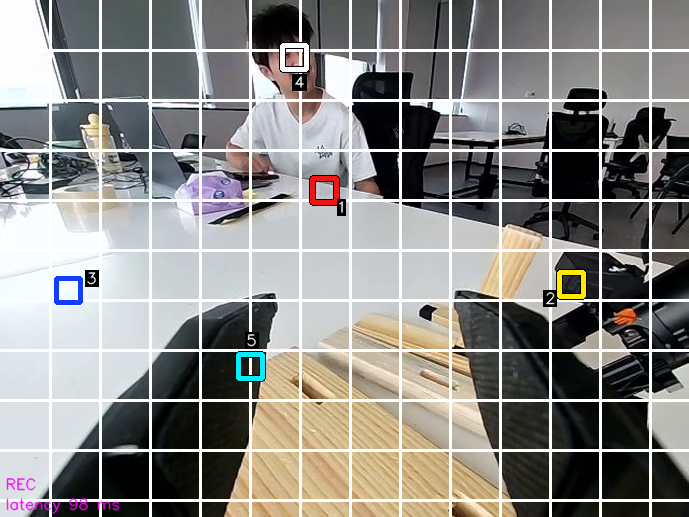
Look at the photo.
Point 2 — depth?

9 inches

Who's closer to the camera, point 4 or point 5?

point 5

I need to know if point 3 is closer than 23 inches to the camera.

yes

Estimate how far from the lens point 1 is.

37 inches

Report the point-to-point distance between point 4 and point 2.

39 inches

